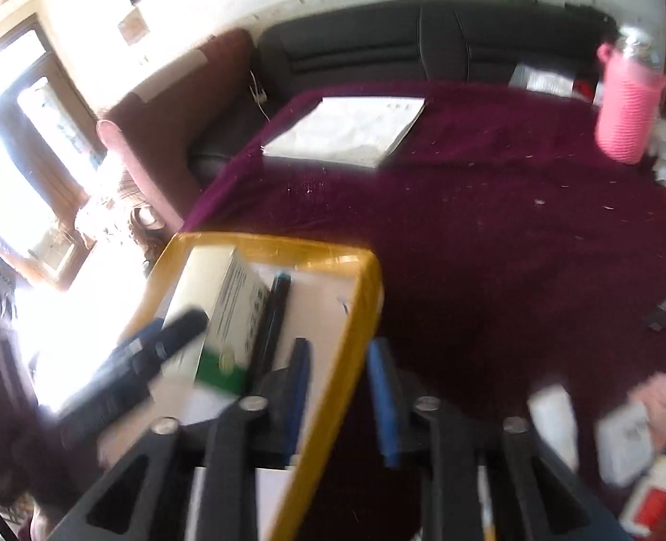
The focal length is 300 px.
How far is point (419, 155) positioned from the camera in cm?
30.7

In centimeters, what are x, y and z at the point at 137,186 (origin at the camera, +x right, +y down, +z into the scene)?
(-89.0, -38.6, 109.6)

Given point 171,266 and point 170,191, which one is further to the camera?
point 170,191

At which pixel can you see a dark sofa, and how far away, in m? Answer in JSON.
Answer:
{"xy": [425, 41], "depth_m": 0.870}

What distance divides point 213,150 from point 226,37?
706 mm

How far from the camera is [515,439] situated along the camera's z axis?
0.060 m

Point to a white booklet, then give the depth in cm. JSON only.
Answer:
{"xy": [349, 126], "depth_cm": 37.1}

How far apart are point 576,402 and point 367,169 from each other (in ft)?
0.984

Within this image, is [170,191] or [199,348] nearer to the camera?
[199,348]

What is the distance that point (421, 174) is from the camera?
0.949 ft

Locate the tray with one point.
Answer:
(324, 371)

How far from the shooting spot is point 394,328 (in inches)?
8.15

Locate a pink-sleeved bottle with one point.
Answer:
(627, 106)

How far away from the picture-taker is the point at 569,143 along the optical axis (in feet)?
0.833

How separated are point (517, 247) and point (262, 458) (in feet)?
0.770

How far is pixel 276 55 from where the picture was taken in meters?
1.125

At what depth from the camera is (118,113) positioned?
30.42 inches

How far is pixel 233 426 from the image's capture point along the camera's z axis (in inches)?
2.63

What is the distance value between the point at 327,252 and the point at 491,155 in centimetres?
22.3

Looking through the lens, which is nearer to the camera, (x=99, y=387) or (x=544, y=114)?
(x=99, y=387)

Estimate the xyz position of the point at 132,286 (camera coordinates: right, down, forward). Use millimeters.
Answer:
(-1255, 94, 1543)
